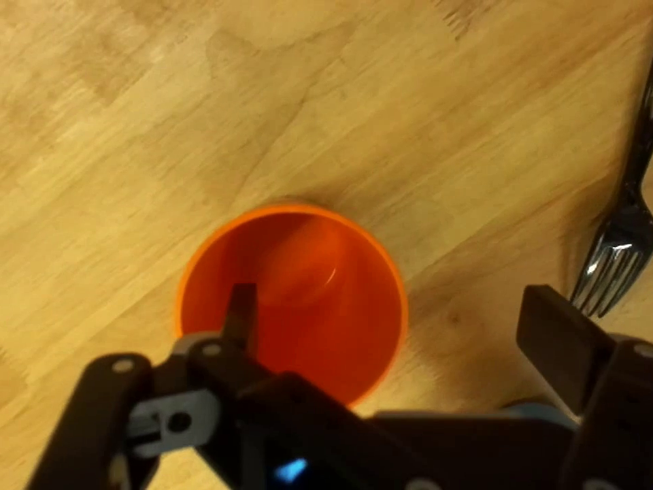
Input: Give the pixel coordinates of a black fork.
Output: (625, 229)
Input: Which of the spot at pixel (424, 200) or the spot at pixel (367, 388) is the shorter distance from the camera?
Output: The spot at pixel (367, 388), by the look of it.
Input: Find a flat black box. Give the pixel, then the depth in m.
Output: I can't spot any flat black box.
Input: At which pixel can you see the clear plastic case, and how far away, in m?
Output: This photo doesn't show any clear plastic case.
